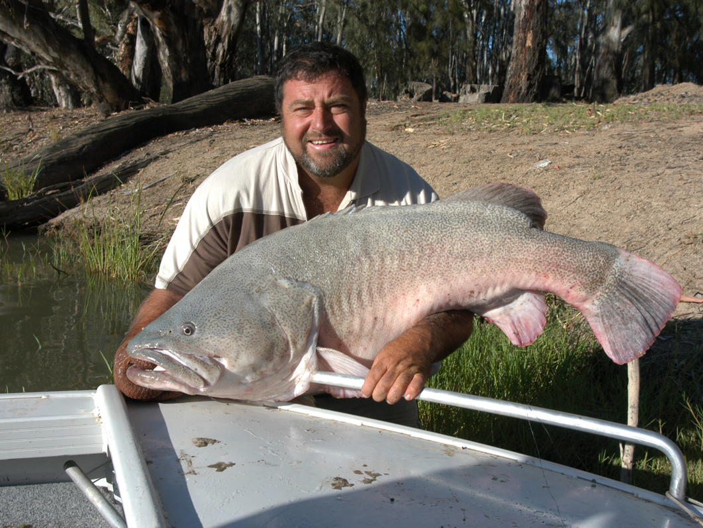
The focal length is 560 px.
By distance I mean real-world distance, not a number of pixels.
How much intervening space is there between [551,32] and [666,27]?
8126 mm

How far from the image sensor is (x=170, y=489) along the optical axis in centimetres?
151

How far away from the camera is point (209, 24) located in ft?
49.2

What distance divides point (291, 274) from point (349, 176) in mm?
1177

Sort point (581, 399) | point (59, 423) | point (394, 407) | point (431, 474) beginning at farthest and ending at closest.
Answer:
point (581, 399) > point (394, 407) > point (59, 423) > point (431, 474)

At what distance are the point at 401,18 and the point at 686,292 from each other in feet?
107

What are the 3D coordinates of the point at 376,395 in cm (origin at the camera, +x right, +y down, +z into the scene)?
(8, 43, 185)

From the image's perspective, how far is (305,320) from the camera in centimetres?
188

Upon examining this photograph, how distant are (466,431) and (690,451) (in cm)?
122

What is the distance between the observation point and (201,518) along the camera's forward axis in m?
1.40

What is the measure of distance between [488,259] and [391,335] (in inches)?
17.7

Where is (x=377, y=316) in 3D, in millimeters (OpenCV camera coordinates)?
(95, 190, 2026)

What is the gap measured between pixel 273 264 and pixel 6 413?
107cm

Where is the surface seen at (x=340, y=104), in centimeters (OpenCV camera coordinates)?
(-5, -79, 281)

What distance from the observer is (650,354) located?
12.5ft

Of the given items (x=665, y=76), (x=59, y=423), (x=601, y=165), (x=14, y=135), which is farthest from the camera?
(x=665, y=76)

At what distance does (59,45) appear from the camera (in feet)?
42.0

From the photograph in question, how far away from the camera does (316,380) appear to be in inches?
71.6

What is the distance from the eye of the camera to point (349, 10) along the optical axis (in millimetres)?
33263

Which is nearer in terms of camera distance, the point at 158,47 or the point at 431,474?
the point at 431,474

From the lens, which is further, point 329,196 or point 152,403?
point 329,196

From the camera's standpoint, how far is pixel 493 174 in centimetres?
697

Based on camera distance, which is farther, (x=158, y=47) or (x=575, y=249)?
(x=158, y=47)
